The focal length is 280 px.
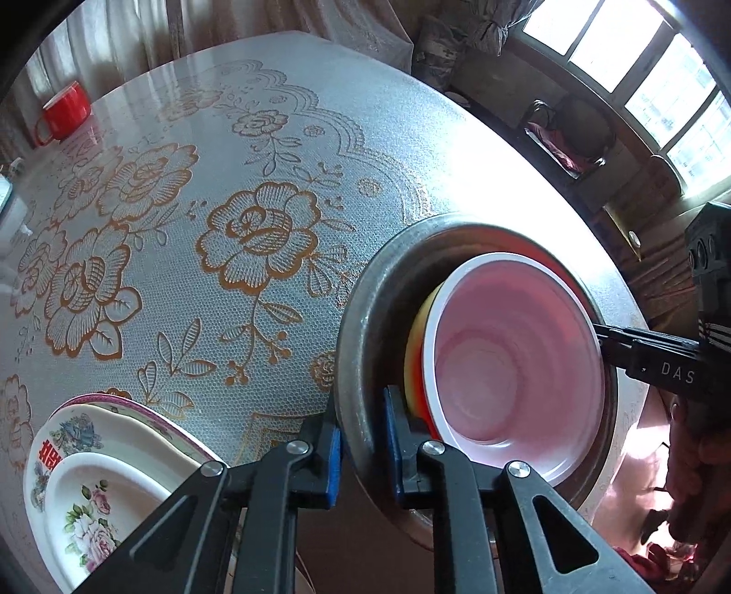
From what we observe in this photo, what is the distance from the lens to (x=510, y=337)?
15.0 cm

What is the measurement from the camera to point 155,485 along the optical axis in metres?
0.080

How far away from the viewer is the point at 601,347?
0.405 feet

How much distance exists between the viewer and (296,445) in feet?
0.253

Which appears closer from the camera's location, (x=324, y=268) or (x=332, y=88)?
(x=324, y=268)

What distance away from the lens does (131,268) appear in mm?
149

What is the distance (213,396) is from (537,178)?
1.299ft

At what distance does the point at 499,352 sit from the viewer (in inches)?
6.01

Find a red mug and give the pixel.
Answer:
(66, 112)

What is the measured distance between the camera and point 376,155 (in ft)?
0.727

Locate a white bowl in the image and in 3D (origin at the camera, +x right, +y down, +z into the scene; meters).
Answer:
(503, 366), at (0.084, 0.029, 0.152)

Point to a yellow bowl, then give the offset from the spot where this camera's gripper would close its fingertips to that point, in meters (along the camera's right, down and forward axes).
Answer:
(418, 338), offset (0.022, -0.027, -0.025)

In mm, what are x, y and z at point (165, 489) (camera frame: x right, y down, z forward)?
(-84, 73, 80)

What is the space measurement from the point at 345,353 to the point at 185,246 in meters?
0.146

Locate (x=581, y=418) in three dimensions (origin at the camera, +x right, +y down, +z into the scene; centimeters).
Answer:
(12.7, 5.8, 11.8)

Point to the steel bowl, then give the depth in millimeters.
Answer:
(361, 311), 106 millimeters

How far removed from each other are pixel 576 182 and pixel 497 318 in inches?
67.61

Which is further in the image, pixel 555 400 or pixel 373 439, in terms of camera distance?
pixel 555 400

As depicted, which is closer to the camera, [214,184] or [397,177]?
[214,184]

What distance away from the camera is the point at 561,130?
4.057 ft

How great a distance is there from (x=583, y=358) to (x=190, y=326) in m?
0.233
